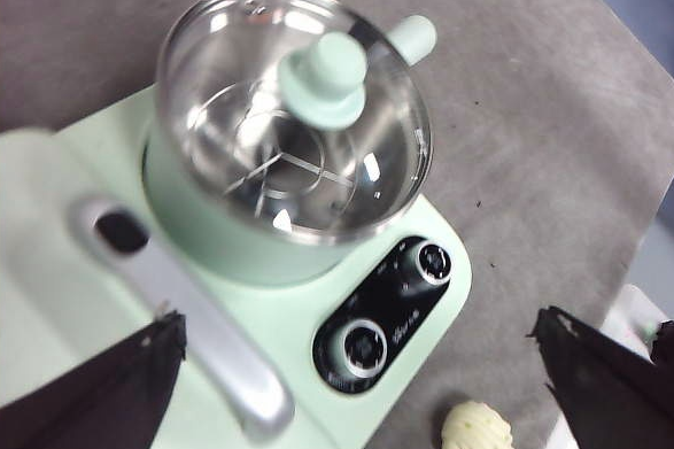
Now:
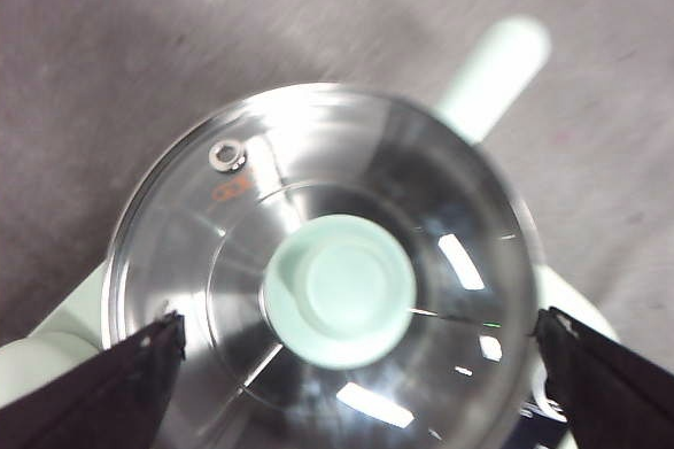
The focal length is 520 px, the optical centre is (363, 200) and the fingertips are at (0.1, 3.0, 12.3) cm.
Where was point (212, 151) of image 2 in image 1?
[244, 1]
